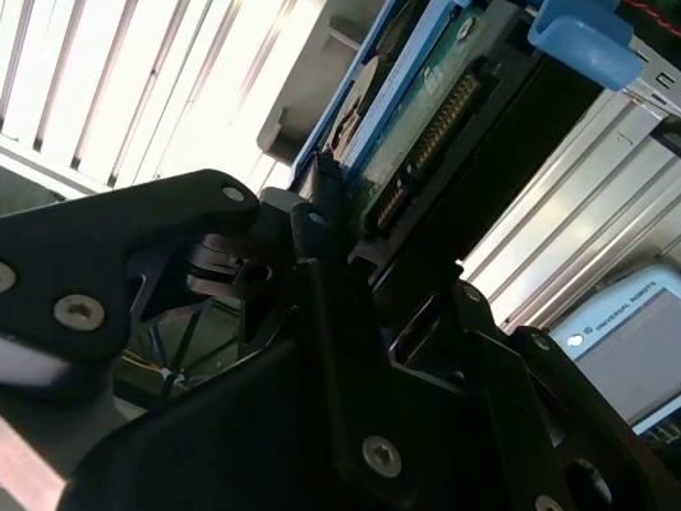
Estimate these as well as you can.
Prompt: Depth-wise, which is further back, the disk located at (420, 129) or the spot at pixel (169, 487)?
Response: The disk located at (420, 129).

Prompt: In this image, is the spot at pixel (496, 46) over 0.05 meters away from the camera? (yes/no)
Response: Yes.

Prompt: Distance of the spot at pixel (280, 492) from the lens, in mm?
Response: About 62 millimeters.

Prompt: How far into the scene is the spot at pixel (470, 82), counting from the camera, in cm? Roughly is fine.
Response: About 11 centimeters.

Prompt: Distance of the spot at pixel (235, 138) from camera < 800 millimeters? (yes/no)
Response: Yes.

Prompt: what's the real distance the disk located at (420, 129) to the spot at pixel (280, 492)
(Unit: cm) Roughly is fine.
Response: About 9 centimeters.

